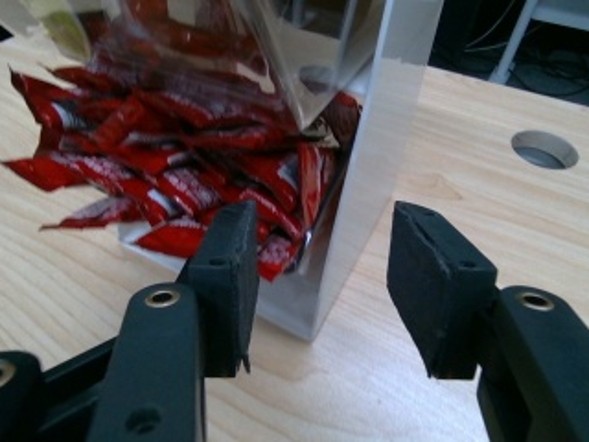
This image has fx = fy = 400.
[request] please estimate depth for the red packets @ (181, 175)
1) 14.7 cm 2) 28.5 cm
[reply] 1
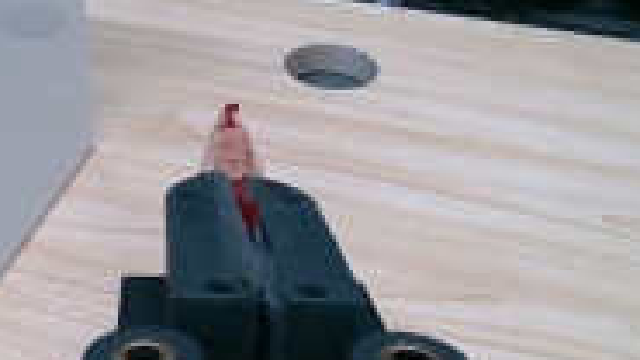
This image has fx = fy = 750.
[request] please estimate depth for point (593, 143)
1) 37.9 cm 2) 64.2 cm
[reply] 1
